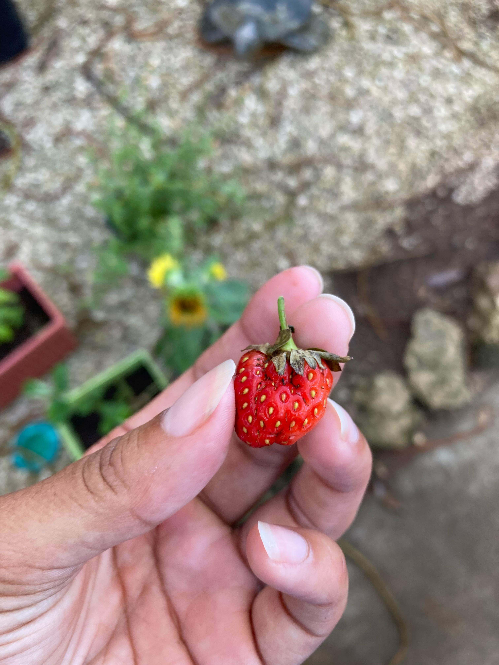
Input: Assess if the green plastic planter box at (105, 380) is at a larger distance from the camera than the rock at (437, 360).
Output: Nope
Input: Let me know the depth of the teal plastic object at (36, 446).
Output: Approx. 85 centimetres
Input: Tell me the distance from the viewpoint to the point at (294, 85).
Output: Approx. 94 centimetres
